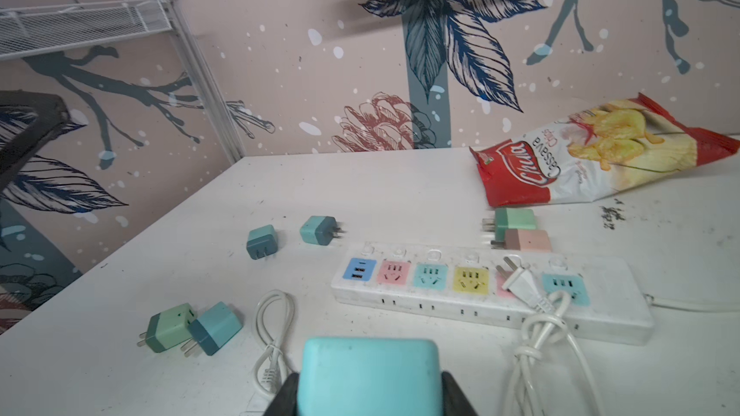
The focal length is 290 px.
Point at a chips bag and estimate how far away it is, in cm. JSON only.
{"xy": [623, 144], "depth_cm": 38.9}
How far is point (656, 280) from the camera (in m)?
0.295
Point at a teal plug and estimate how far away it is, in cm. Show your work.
Pixel: (320, 229)
Endpoints: (300, 230), (341, 230)
Size in the image = 341 - 300 = 41 px
True size: about 6.6 cm
Distance from the camera = focal length * true size / size in the image = 290 * 6.6 / 41 = 46.7 cm
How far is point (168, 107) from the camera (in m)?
0.726
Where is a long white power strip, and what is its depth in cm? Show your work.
Pixel: (433, 281)
Endpoints: (490, 324), (500, 249)
Size in the image = sqrt((500 - 490)^2 + (324 - 249)^2) = 76 px
True size: about 8.0 cm
Distance from the camera = focal length * true size / size in the image = 290 * 8.0 / 76 = 30.5 cm
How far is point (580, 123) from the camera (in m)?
0.445
